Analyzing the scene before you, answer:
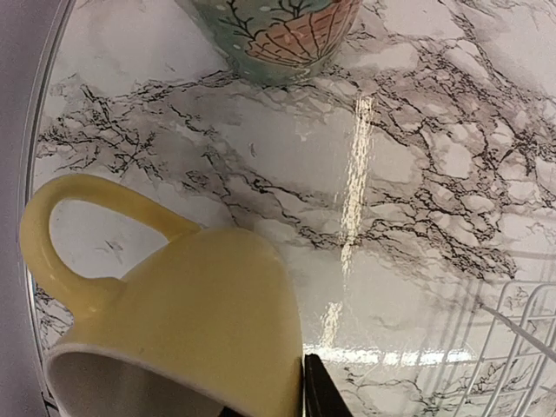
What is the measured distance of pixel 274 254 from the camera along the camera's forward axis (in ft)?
0.494

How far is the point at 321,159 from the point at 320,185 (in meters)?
0.014

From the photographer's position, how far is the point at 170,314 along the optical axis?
0.067 m

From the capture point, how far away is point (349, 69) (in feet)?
0.501

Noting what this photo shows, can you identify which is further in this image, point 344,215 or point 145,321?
point 344,215

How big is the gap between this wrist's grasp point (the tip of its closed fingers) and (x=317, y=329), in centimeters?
7.6

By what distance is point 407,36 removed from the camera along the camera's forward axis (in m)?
0.149

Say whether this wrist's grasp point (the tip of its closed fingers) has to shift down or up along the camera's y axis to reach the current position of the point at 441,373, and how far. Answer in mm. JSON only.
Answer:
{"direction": "down", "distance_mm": 58}

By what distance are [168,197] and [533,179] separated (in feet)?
0.792

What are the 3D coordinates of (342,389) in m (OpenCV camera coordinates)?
(0.039, 0.116, 0.167)

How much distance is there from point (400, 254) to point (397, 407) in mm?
115

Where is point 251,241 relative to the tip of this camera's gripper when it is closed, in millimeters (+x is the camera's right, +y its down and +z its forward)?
(-16, -40, 48)

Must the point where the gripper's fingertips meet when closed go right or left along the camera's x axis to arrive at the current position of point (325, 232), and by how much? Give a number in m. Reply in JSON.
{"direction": "right", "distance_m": 0.022}

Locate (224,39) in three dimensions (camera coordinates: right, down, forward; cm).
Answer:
(-2.3, -6.7, 9.7)

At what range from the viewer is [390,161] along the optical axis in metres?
0.156

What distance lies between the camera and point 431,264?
159 millimetres

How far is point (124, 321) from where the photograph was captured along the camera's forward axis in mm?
62

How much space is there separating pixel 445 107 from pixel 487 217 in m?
0.074

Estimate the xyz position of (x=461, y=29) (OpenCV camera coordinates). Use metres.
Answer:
(0.120, -0.124, 0.146)

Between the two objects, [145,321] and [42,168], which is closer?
[145,321]

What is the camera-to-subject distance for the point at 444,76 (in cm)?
15.0

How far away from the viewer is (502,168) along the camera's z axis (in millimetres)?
152

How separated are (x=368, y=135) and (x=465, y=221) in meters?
0.080

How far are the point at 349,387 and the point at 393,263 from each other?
0.088 m
